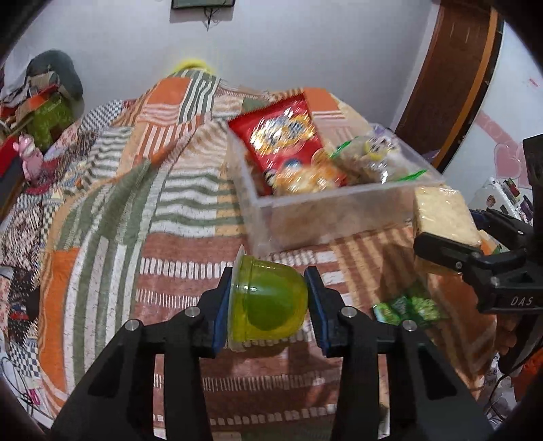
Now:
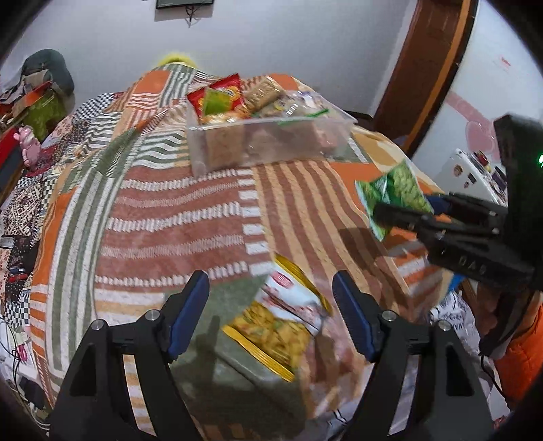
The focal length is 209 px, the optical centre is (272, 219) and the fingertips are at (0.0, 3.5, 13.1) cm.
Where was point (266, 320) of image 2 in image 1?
out of view
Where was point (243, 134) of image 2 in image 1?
[333, 206]
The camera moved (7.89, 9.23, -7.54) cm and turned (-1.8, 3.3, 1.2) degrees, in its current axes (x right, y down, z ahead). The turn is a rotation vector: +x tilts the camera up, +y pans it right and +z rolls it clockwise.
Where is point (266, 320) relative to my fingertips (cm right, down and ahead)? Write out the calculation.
Match in image 1: out of view, so can't triangulate
Depth by eye ≈ 14.2 cm
Right of the camera ≈ -0.5 cm
Down from the camera ≈ 7.4 cm
Offset = (right, down, depth) - fingertips = (-0.5, 7.4, 14.2) - (0.0, 3.5, 13.1) = (-0.5, 3.9, 1.1) cm
Between the fingers? no
